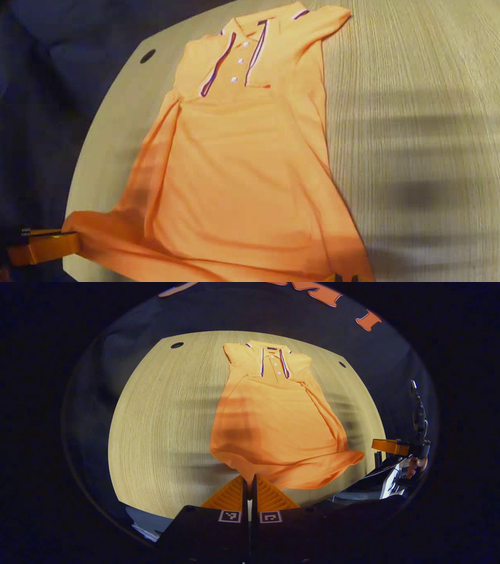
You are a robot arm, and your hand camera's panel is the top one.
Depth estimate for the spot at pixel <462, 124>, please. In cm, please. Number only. 19.4
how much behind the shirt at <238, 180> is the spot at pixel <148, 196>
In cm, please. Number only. 5.9
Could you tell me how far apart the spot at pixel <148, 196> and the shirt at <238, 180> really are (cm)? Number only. 14.5
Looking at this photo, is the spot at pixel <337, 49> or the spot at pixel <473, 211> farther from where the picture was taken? spot at pixel <337, 49>
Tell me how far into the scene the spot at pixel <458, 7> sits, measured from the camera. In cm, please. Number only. 28.4
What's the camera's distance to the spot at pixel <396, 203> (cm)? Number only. 19.1
